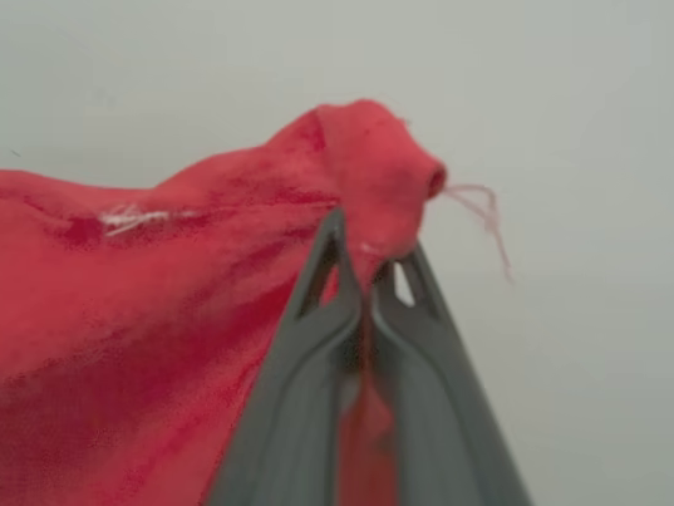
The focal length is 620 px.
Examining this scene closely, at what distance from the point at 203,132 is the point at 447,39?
0.214m

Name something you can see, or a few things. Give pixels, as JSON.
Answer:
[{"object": "loose thread", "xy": [483, 216]}]

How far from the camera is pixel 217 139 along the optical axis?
496 mm

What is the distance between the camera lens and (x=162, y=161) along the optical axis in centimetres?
52.5

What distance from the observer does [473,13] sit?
38.5cm

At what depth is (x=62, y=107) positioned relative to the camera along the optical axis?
0.555m

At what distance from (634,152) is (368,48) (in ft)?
0.624

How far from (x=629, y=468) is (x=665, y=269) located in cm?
15.6

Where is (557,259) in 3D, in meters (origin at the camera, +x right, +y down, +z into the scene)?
(0.151, 0.004, 0.417)

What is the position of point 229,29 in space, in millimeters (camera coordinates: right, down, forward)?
(-84, -173, 462)

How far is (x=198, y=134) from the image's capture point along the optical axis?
0.502m

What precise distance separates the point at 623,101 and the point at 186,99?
33.1 centimetres

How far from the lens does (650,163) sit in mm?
371

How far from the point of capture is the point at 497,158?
0.410 meters

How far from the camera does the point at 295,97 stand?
45.7cm
